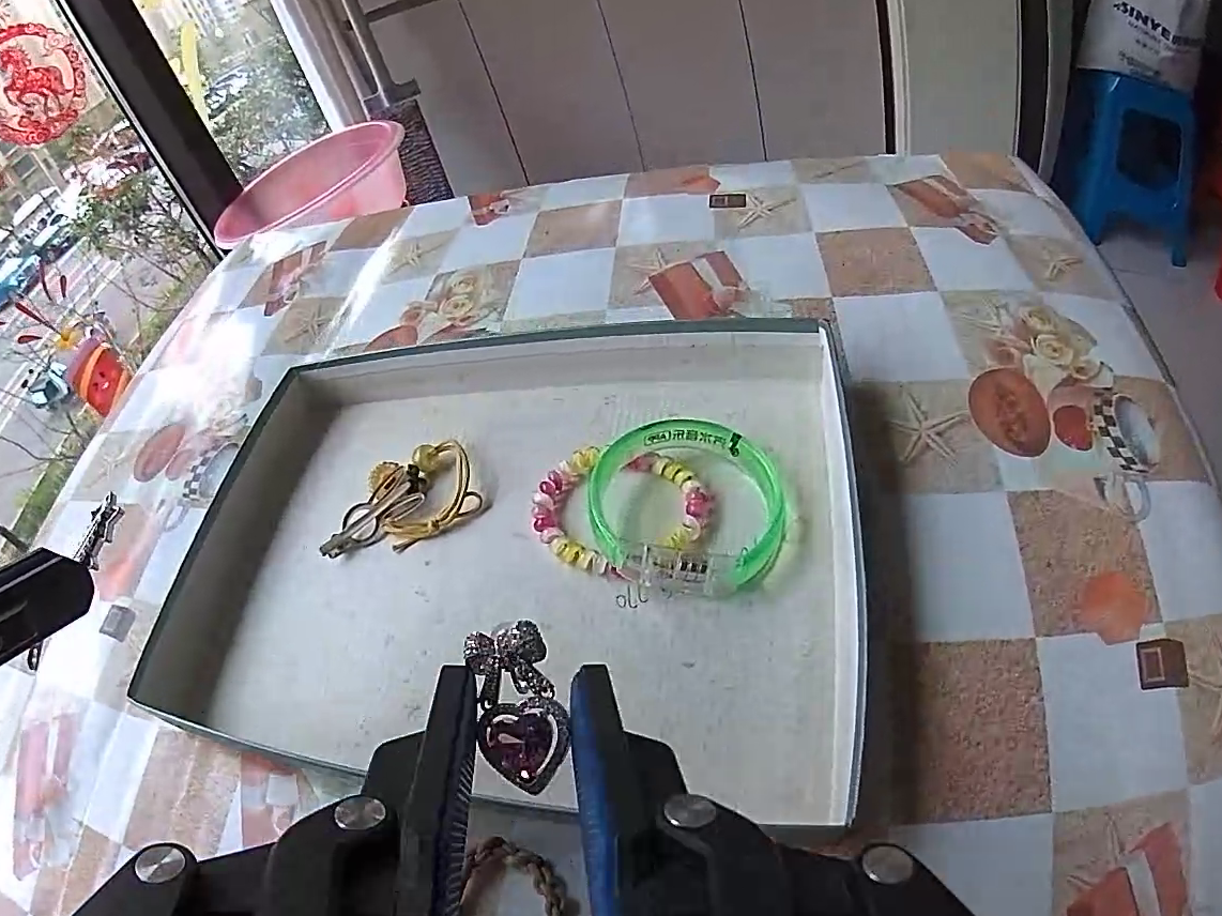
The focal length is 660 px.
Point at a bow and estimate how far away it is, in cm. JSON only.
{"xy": [521, 719], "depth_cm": 12.1}
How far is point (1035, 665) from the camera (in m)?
0.18
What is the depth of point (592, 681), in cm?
11.5
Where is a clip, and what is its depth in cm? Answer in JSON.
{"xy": [419, 494], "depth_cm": 30.5}
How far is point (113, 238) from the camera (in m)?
0.95
